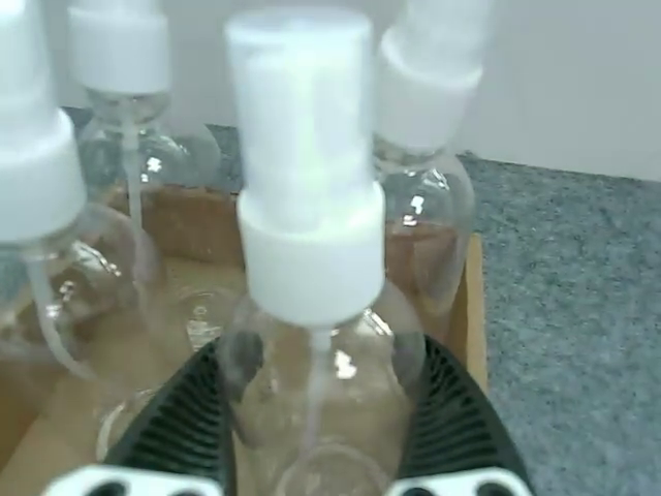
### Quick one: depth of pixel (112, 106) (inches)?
It's roughly 4.6 in from the lens.

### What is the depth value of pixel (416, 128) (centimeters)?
10.0 cm.

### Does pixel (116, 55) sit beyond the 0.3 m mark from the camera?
no

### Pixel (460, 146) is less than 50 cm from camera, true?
yes

